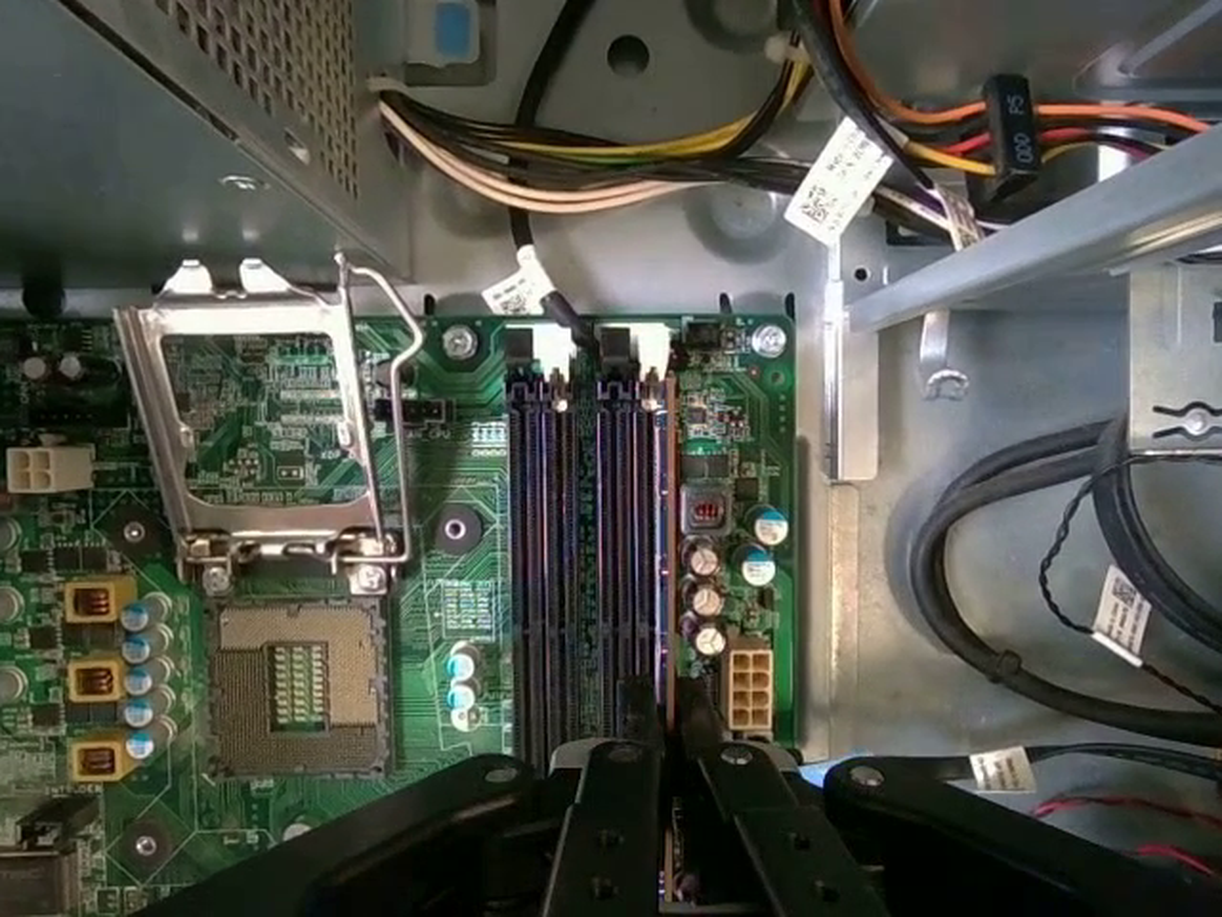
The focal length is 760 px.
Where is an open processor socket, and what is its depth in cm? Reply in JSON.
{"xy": [296, 677], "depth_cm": 17.7}
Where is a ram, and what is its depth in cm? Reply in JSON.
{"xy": [669, 537], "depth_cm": 17.0}
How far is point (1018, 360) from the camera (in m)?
0.193
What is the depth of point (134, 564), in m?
0.175
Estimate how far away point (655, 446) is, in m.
0.170
